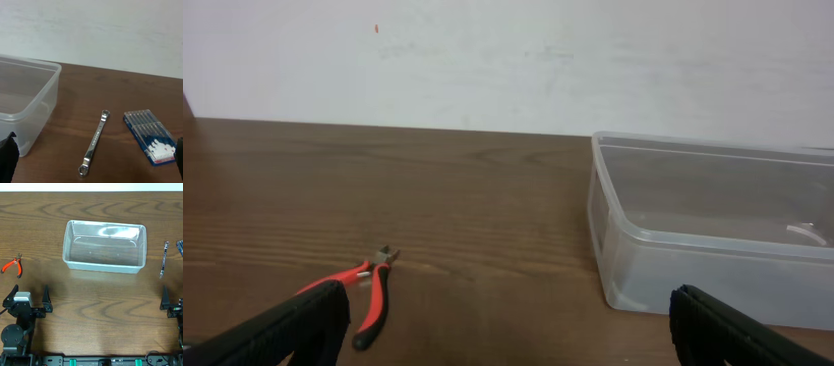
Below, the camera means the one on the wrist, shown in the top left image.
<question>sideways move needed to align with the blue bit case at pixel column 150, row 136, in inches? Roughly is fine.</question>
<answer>4in right.</answer>
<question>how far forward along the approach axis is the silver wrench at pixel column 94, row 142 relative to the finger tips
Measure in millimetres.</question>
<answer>173mm.</answer>
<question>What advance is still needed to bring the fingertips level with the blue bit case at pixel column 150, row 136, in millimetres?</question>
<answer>193mm.</answer>
